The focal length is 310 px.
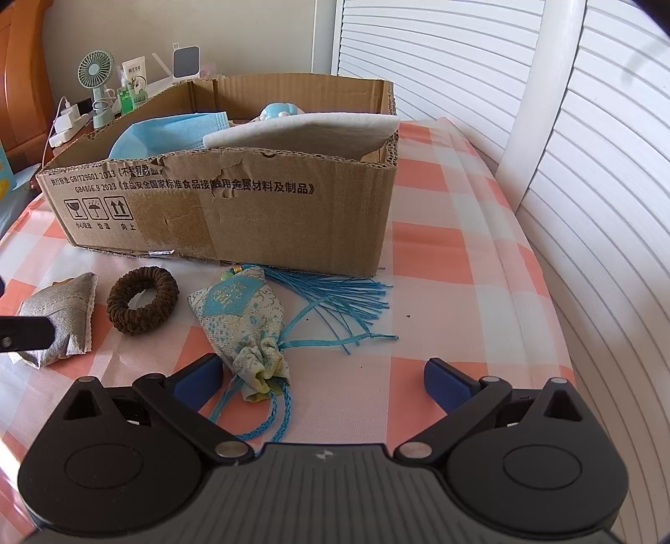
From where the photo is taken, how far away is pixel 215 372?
13.1 cm

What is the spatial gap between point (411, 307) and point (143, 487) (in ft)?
0.531

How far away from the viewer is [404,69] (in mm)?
481

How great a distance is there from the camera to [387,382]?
0.147 meters

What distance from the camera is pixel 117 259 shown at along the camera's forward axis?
0.197 m

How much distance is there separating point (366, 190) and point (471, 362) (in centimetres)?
10.5

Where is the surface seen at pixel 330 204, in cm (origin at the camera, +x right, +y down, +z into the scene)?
(0.3, -4.0, 14.5)

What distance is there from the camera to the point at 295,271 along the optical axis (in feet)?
0.620

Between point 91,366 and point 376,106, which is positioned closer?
point 91,366

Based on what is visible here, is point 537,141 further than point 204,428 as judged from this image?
Yes

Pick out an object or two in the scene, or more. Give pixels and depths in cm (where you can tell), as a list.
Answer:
- open brown cardboard box [260,214]: 15.5 cm
- desk [440,260]: 20.2 cm
- white folded cloth [306,132]: 13.7 cm
- dark brown braided hair ring [140,299]
- pale blue-and-cream brocade sachet [241,322]: 14.2 cm

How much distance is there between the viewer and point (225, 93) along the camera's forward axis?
318 millimetres

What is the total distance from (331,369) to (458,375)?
0.217 feet

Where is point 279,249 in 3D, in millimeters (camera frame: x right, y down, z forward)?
(-24, -22, 173)

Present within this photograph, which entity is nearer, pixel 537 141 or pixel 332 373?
pixel 332 373

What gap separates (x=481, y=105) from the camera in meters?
0.342

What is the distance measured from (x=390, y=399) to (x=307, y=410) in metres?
0.040

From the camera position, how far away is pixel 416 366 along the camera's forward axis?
152 mm
